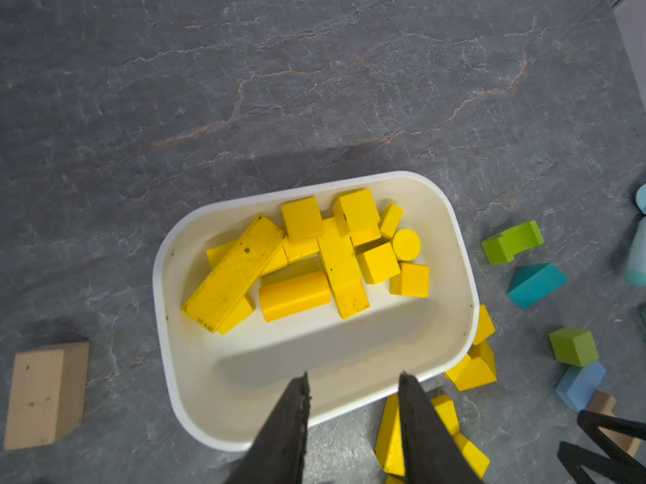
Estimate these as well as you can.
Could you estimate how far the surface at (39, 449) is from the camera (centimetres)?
about 23.3 cm

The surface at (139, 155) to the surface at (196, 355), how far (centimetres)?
about 18.2 cm

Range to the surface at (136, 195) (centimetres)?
about 26.8 cm

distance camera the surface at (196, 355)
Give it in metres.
about 0.230 m

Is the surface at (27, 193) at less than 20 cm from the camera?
no

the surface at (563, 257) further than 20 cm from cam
yes

